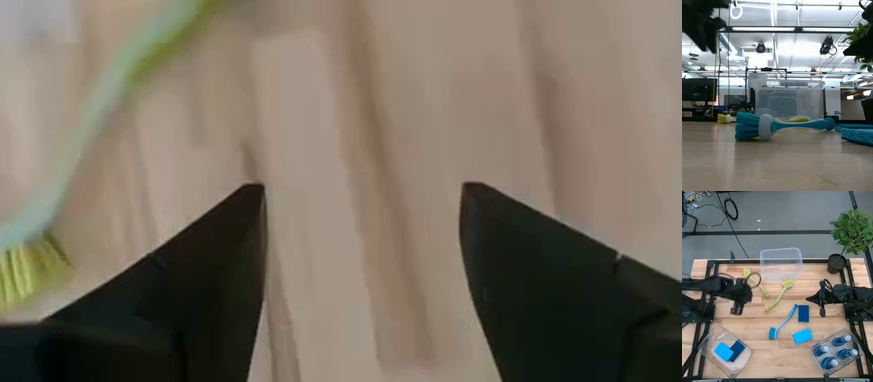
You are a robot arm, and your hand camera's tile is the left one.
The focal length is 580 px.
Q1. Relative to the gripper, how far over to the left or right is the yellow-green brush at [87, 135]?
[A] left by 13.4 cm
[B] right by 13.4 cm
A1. [A]

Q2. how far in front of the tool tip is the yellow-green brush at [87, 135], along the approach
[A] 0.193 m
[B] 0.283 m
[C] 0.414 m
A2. [A]

